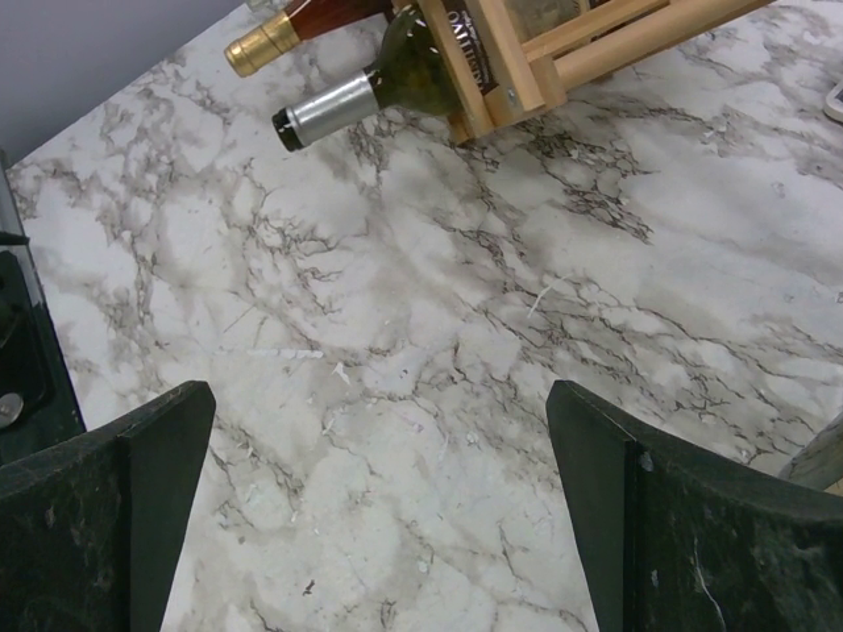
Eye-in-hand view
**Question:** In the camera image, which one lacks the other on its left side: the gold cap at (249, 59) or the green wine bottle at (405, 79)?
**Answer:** the gold cap

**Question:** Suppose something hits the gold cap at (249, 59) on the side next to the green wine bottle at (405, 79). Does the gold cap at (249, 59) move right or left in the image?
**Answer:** left

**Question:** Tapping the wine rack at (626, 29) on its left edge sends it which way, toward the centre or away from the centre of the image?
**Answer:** away from the centre

